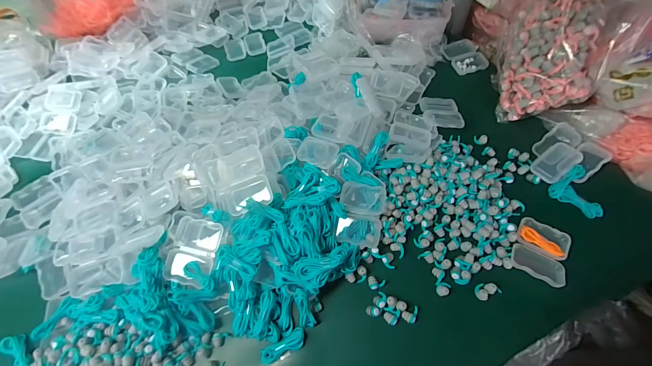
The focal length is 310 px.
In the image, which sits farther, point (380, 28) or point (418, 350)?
point (380, 28)

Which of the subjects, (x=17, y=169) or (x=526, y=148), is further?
(x=17, y=169)

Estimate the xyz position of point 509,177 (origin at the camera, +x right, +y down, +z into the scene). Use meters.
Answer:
(0.248, -0.008, 0.416)

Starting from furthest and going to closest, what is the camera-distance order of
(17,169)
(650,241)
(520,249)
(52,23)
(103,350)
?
(52,23), (17,169), (650,241), (520,249), (103,350)

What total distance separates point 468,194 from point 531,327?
0.160 metres

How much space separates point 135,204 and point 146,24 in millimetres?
402

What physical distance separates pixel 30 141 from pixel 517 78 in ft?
2.512

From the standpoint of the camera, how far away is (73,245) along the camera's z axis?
38.3 cm

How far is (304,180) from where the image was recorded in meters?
0.398

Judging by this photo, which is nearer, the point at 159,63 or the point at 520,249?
the point at 520,249

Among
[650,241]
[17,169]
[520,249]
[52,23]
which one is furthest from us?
[52,23]

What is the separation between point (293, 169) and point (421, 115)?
0.213 m

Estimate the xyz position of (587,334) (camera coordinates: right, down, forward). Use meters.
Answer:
(0.600, 0.349, 0.707)

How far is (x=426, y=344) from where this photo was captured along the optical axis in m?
0.330

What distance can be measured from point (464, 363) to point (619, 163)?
14.36 inches

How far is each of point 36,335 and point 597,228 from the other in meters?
0.781

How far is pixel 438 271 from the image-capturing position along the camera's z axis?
36.5cm

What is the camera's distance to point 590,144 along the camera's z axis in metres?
0.412

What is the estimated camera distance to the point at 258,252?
352 millimetres

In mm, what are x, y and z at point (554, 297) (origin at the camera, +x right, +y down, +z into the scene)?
(252, 126, 339)

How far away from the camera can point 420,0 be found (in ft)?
1.812

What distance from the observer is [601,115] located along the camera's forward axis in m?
0.438

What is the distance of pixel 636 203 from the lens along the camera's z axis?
0.419 m
